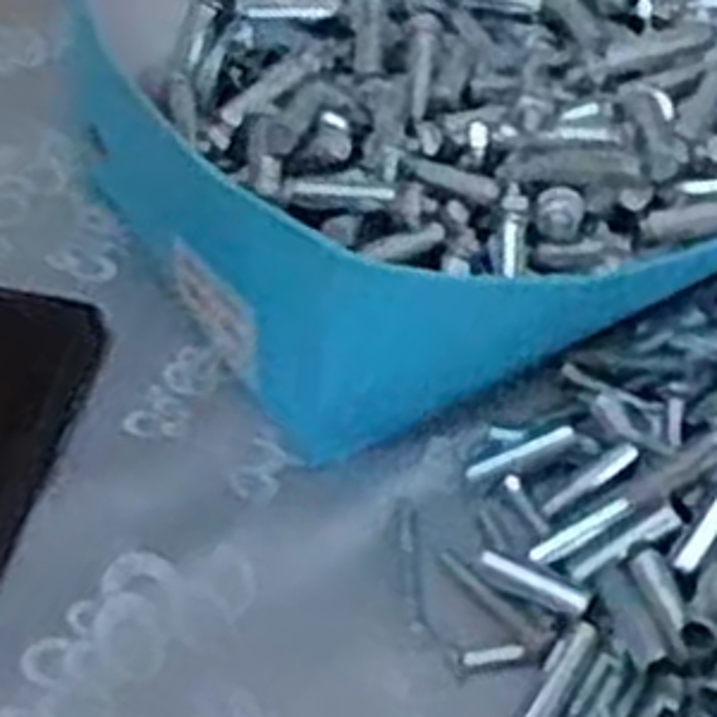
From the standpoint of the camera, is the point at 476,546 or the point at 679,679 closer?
the point at 679,679

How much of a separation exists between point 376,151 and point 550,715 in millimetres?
207

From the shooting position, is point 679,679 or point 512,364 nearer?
point 679,679

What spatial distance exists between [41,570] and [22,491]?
0.111 ft

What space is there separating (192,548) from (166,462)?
0.039 metres

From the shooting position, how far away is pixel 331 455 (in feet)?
1.999

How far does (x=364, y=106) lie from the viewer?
0.648 meters

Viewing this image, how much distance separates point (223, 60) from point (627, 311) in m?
0.193

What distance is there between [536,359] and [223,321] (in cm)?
11.0

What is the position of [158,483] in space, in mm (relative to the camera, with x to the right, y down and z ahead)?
(-68, 43, 605)

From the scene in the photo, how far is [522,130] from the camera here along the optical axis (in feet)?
1.992

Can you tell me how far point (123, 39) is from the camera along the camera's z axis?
2.321 feet

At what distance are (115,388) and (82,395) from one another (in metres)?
0.012

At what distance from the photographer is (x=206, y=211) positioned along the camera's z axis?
0.585 m

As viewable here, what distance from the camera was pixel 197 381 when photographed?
63.5cm

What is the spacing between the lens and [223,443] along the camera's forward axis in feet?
2.024

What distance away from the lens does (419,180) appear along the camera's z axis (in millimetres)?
610

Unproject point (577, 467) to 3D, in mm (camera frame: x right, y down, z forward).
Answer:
(73, 36, 590)

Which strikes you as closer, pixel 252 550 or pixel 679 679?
pixel 679 679

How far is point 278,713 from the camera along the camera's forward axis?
0.551 metres

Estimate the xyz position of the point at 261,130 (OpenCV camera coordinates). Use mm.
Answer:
(-34, -81, 628)
